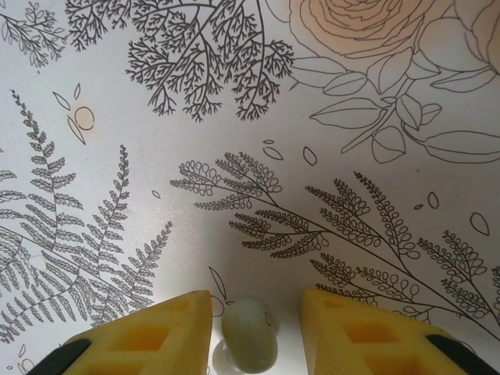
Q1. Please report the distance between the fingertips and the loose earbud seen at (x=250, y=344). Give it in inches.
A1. 0.4 inches

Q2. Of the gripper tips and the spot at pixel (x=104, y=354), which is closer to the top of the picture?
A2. the gripper tips

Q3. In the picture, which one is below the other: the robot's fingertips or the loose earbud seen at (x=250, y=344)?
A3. the loose earbud seen at (x=250, y=344)

